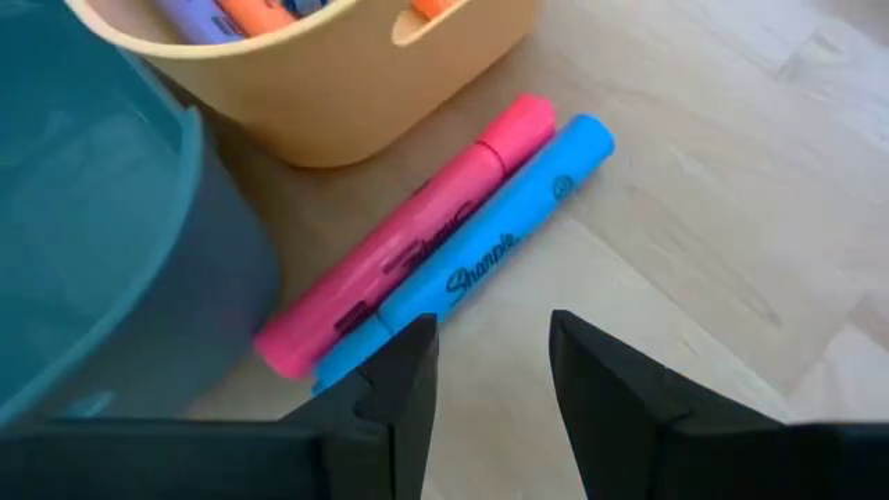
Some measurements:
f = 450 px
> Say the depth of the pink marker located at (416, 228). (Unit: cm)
14.5
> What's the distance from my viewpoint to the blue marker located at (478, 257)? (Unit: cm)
13.9
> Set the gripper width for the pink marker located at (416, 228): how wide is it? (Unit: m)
0.017
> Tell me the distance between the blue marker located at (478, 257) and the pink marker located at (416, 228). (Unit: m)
0.023
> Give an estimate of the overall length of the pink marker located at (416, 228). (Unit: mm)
123
